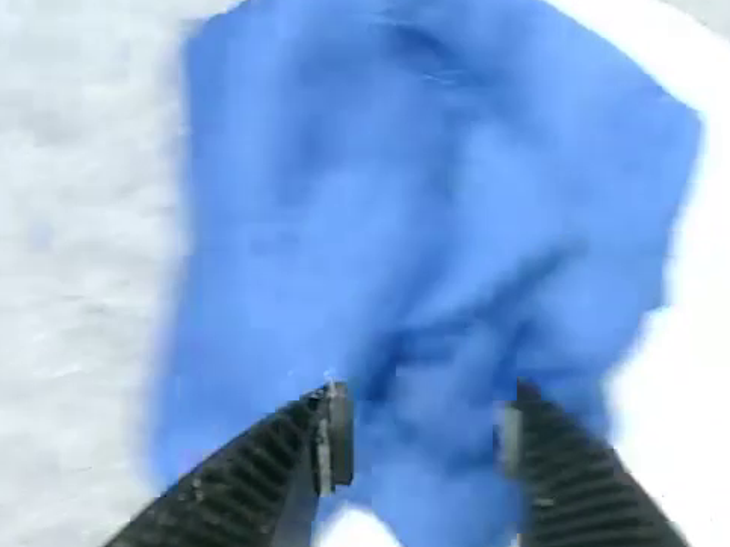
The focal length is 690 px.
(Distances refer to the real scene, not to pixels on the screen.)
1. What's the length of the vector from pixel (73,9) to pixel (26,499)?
0.172 meters
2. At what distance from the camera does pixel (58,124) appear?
0.246 meters
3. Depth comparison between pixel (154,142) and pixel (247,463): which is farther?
pixel (154,142)
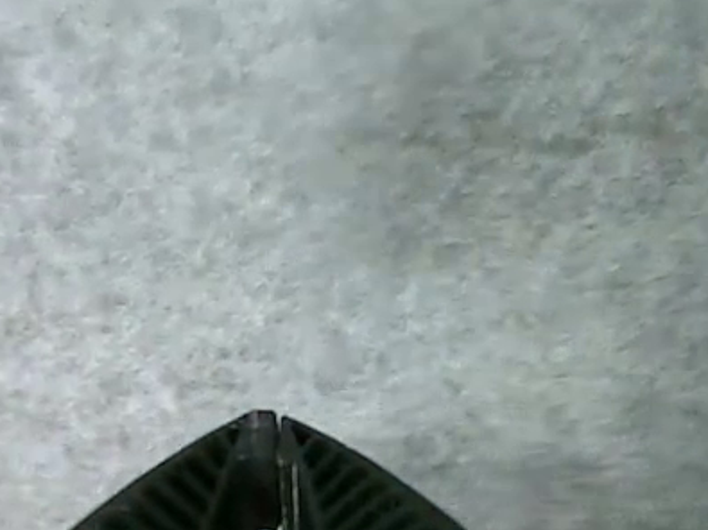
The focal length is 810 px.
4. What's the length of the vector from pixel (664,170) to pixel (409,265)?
0.052 meters
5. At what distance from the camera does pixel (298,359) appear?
0.167 meters
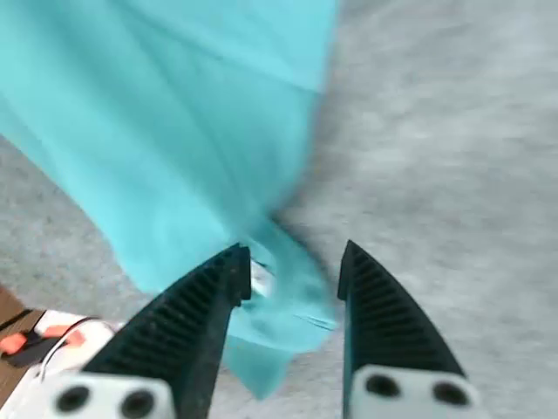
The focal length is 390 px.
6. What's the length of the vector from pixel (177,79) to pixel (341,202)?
0.082 meters
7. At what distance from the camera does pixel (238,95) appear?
0.148 meters
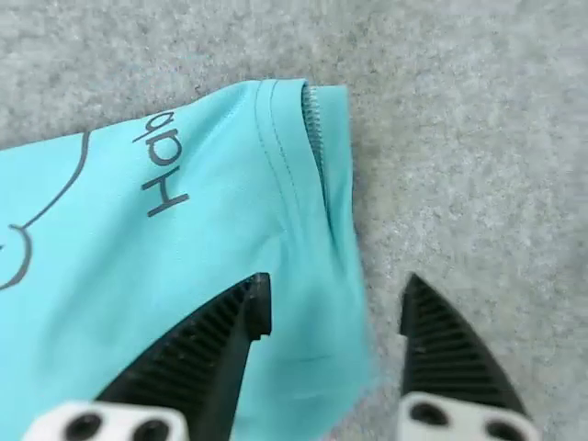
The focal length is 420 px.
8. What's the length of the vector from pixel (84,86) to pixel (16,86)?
0.027 meters
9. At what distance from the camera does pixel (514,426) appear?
0.071 meters
